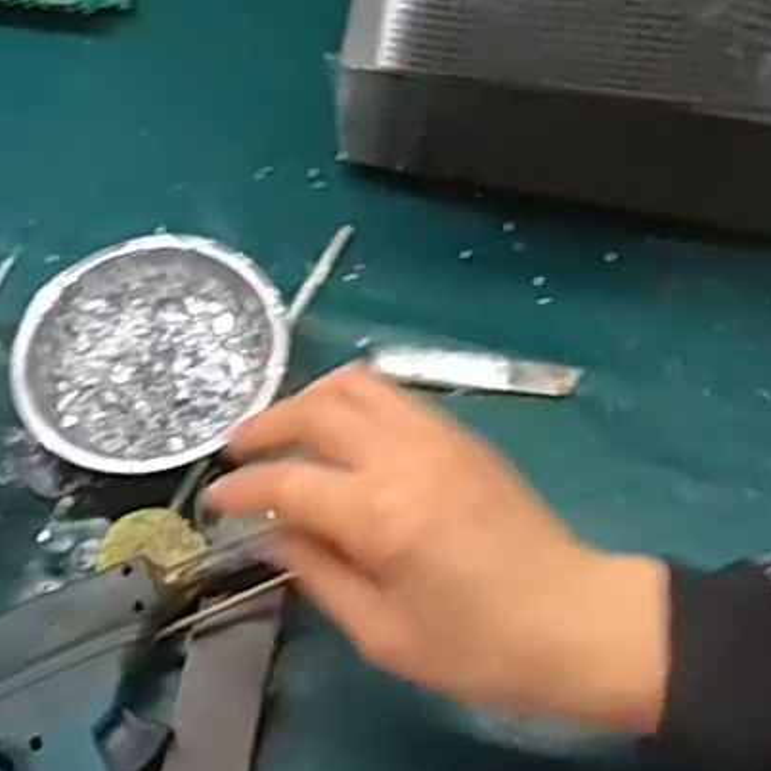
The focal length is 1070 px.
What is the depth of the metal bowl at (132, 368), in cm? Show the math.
Edges: (10, 354), (289, 354)
Physical size parallel to the image plane ≈ 13.8 cm
Apparent size = 289 - 10 = 279 px
Distance = focal length · physical size / apparent size = 1070 · 13.8 / 279 = 52.9 cm
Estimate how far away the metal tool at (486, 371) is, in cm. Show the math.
Edges: (366, 363), (582, 380)
Physical size parallel to the image plane ≈ 11.1 cm
Apparent size = √((582 - 366)² + (380 - 363)²) = 217 px
Distance = focal length · physical size / apparent size = 1070 · 11.1 / 217 = 54.7 cm
